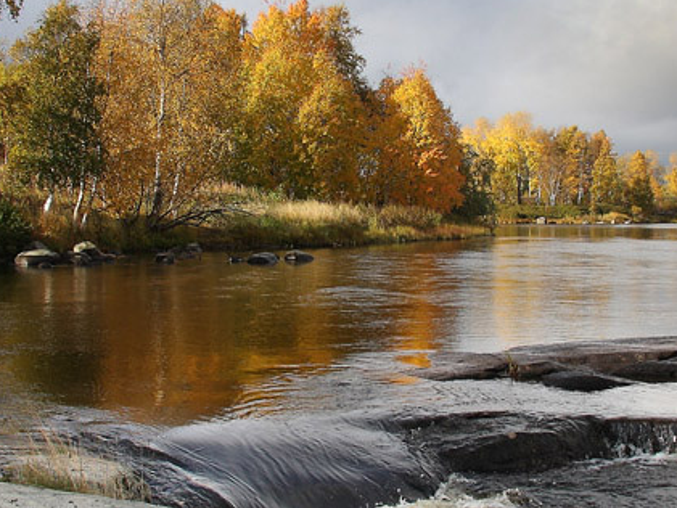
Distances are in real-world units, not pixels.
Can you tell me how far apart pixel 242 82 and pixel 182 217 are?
13002mm

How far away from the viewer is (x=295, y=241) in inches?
1640

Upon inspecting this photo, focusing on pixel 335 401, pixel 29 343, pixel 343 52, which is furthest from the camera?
pixel 343 52

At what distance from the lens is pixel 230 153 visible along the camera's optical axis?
123 ft

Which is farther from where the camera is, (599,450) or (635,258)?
(635,258)

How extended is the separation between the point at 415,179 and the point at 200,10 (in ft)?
85.1

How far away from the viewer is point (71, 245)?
3106cm

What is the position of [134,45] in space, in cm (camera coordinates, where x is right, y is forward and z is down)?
(-804, 3512, -826)

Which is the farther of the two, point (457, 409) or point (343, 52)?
point (343, 52)

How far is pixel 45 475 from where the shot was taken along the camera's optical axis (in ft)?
19.2

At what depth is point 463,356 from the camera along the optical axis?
1224cm

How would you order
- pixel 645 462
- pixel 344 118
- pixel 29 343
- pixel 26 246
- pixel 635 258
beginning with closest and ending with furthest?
pixel 645 462 → pixel 29 343 → pixel 26 246 → pixel 635 258 → pixel 344 118

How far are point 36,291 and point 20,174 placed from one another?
11960mm

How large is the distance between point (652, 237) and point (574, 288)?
42100mm

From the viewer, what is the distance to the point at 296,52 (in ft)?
190

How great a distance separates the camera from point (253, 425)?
337 inches

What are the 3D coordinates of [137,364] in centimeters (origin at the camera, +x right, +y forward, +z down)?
(-270, 1216, 148)

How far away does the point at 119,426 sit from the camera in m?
8.47

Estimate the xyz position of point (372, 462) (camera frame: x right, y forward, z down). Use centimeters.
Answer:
(29, 755, 176)

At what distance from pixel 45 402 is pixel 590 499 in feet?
18.8

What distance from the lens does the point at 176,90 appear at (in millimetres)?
36176

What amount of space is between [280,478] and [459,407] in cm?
267

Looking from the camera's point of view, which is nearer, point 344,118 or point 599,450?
point 599,450
